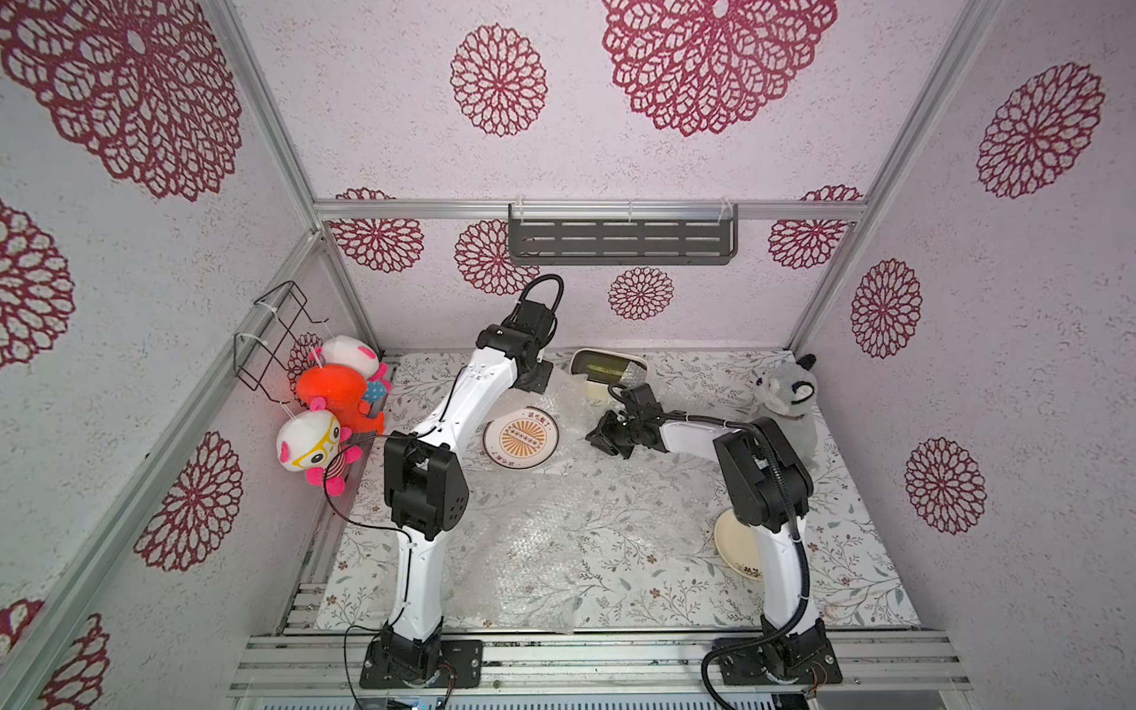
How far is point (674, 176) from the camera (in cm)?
91.5
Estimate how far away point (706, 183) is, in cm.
92.5
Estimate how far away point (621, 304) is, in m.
1.176
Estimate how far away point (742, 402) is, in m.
1.132
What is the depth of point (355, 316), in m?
1.152
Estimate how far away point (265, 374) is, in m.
0.755
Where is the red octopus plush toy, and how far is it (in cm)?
(321, 381), 90.8 cm
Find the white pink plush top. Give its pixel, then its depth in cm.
(343, 349), 95.9 cm
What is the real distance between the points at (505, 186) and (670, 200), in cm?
35.3
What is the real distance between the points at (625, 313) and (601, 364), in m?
0.171
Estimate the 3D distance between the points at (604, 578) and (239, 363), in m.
0.744
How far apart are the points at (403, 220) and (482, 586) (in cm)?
79.1
